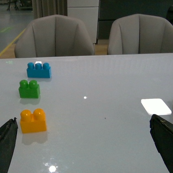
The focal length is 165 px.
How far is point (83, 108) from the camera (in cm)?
50.4
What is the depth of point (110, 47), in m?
1.01
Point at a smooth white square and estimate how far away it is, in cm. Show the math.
Position in the image: (155, 106)
Endpoints: (144, 106), (168, 106)
Size in the image = 168 − 144 = 24 px
Actual size ≈ 7.0 cm
Depth = focal length × actual size ÷ size in the image = 165 × 7.0 ÷ 24 = 48.1 cm
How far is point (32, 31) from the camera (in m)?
1.02
